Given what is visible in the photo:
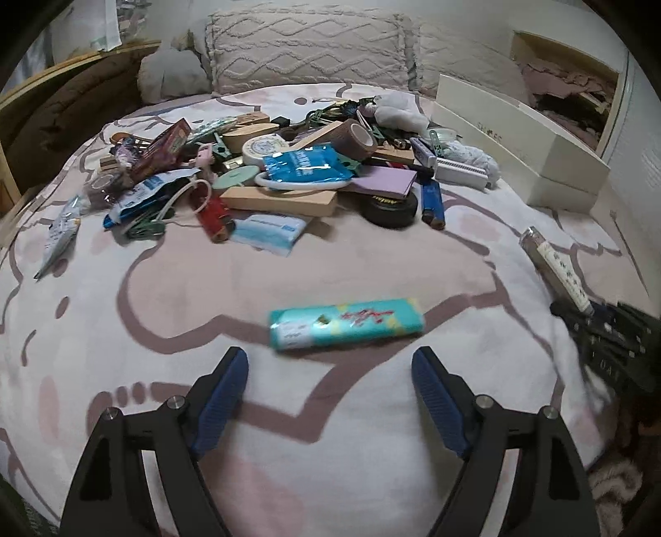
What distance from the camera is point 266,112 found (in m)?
0.373

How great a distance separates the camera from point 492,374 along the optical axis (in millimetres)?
108

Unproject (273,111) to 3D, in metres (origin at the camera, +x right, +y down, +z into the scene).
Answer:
(-0.098, -0.311, 0.375)

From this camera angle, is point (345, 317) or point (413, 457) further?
point (345, 317)

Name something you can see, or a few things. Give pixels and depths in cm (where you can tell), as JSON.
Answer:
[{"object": "tube", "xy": [556, 269]}, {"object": "teal lighter", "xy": [346, 324], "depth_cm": 12.2}]

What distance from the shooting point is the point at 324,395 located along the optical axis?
106 mm

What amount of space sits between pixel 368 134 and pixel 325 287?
0.565 ft

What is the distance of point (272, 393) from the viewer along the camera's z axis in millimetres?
105

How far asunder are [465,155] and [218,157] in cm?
28.5

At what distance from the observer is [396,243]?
177mm

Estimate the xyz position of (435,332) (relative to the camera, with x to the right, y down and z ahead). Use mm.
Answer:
(58, 26, 126)

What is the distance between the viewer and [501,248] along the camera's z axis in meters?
0.177

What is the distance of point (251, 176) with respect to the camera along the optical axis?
0.206 m

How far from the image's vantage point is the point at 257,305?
136 millimetres

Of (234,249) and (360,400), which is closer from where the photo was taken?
(360,400)

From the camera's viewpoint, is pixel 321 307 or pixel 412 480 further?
pixel 321 307

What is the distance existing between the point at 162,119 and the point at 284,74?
0.420 m

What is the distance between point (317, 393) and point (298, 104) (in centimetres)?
48.5
